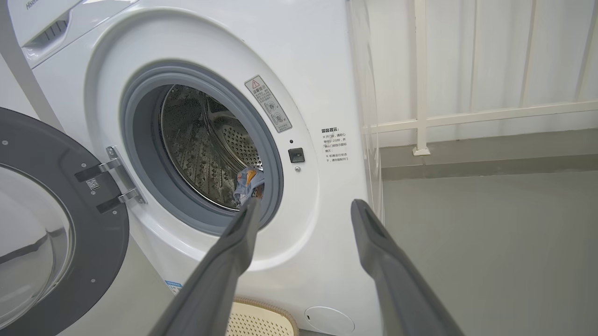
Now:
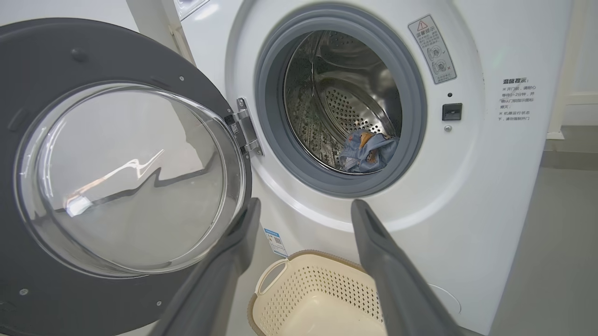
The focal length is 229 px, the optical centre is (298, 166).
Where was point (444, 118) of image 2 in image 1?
[292, 161]
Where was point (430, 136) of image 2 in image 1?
[286, 176]
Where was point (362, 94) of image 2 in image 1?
hidden
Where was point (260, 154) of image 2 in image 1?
[143, 202]
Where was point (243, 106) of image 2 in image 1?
[113, 155]
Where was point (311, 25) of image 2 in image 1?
[164, 79]
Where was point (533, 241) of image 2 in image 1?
[413, 243]
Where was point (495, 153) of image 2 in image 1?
[332, 188]
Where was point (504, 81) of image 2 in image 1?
[322, 130]
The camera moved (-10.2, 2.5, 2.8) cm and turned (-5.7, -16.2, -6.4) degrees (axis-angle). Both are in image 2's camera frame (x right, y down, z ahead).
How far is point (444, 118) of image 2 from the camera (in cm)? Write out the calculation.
Match in image 1: (292, 161)
Lens distortion: small
Corrected for the turn = (292, 161) rotated by (5.7, 16.2, 6.4) degrees = (360, 140)
Disparity in x = 360 - 444 = -84 px
Pixels from centre = 360 - 298 = 62 px
Depth = (focal length · move right - pixels from centre · move ahead) / disparity = (229 · (-10.2) - 62 · 2.8) / (-84) = (-2335.8 - 173.6) / (-84) = -2509.4 / (-84) = 29.9 cm
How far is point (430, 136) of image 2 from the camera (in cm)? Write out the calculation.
Match in image 1: (286, 176)
Lens distortion: small
Corrected for the turn = (286, 176) rotated by (5.7, 16.2, 6.4) degrees = (352, 155)
Disparity in x = 352 - 430 = -78 px
Pixels from centre = 352 - 298 = 54 px
Depth = (focal length · move right - pixels from centre · move ahead) / disparity = (229 · (-10.2) - 54 · 2.8) / (-78) = (-2335.8 - 151.2) / (-78) = -2487 / (-78) = 31.9 cm
